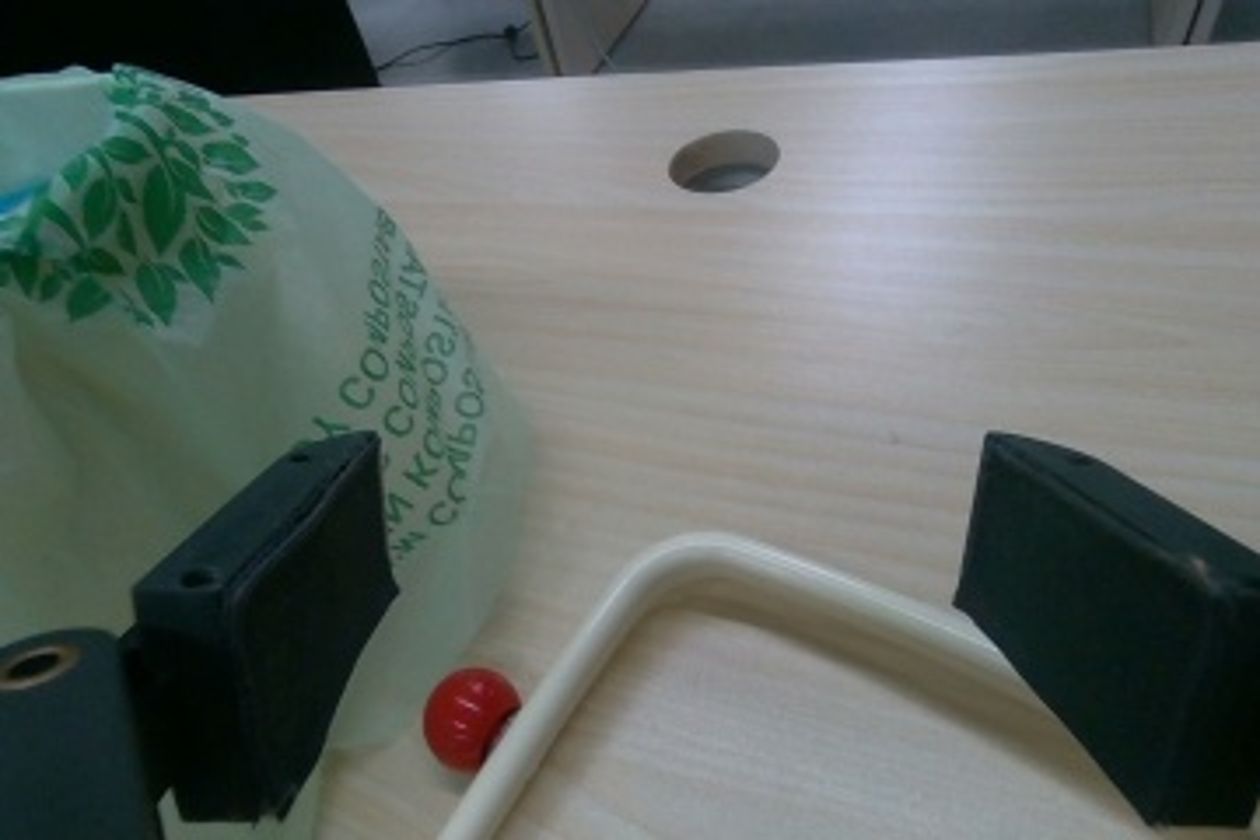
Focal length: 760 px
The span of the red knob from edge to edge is 0.020 m.
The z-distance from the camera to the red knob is 0.184 m.
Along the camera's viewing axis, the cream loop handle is 0.208 m out.
